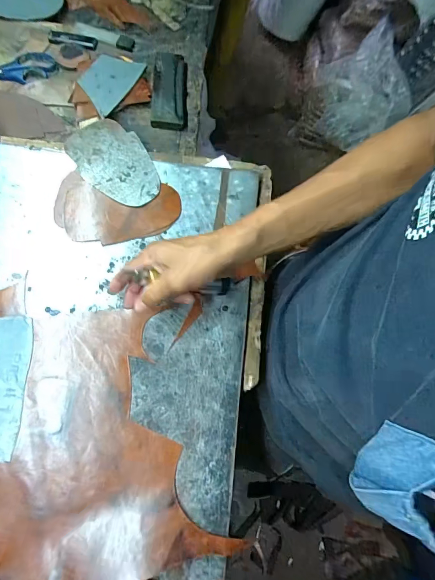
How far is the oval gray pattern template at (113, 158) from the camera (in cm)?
51.8
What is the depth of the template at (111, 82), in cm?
57.4
